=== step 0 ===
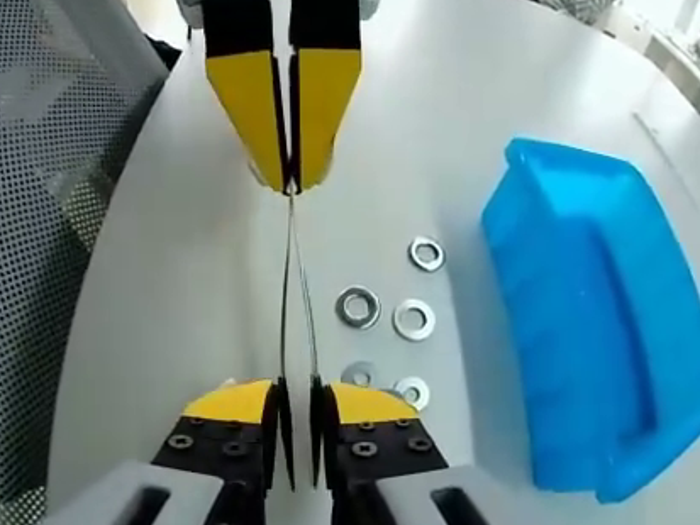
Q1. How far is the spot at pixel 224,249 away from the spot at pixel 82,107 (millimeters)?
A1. 145mm

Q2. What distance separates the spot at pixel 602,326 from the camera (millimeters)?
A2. 172mm

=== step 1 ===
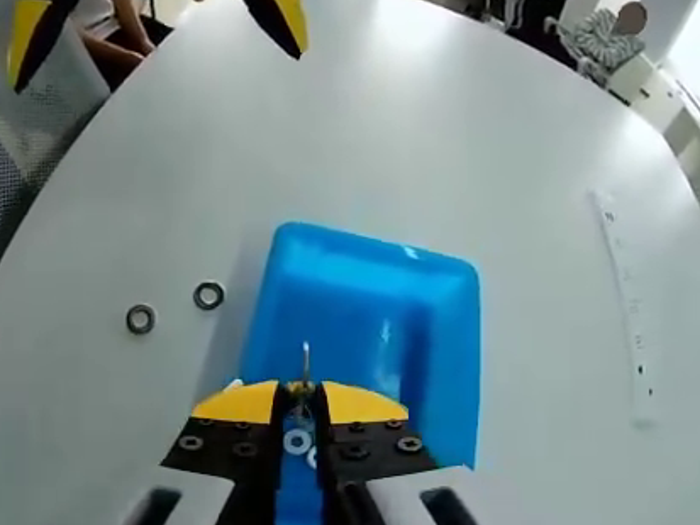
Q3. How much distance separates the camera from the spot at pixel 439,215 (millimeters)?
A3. 295mm

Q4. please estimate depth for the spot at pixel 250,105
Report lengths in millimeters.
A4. 302mm

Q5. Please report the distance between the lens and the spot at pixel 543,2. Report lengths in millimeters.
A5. 1597mm

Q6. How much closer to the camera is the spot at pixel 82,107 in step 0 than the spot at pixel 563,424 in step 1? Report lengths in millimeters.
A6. 68mm

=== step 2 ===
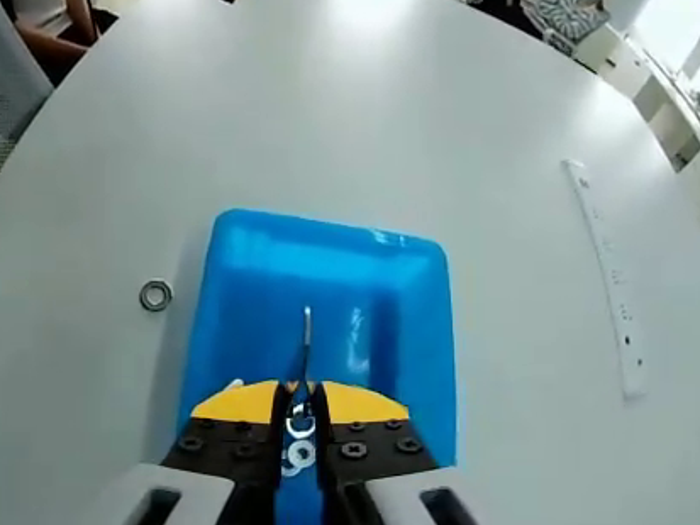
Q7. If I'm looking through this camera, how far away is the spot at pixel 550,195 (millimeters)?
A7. 342mm

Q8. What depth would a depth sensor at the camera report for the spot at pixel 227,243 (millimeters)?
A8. 169mm

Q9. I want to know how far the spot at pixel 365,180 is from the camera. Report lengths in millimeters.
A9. 271mm

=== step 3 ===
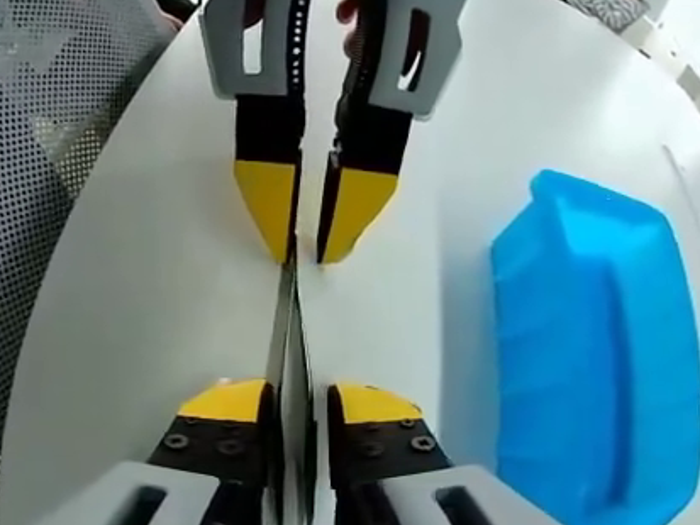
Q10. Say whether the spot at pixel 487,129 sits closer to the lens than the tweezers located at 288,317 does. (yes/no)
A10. No

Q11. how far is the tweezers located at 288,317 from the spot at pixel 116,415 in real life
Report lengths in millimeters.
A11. 80mm

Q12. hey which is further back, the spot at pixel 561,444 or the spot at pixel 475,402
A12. The spot at pixel 475,402

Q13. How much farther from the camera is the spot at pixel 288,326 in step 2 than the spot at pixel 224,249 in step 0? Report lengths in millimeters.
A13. 41mm

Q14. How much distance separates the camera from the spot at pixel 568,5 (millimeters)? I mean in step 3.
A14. 527mm

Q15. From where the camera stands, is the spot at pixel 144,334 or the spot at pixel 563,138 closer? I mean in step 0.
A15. The spot at pixel 144,334

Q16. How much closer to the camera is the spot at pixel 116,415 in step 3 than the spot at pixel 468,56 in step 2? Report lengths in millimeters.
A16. 339mm

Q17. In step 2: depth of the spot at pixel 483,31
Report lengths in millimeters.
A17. 534mm

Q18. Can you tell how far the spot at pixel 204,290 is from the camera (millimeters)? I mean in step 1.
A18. 213mm

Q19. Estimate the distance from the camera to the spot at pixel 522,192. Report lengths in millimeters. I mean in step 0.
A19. 152mm

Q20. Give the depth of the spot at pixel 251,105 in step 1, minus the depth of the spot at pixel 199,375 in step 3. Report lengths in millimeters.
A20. 182mm

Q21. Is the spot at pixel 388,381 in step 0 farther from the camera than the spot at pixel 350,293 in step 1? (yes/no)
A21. No

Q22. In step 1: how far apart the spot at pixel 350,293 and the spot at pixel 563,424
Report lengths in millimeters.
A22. 212mm

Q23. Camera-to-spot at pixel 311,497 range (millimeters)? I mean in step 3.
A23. 115mm

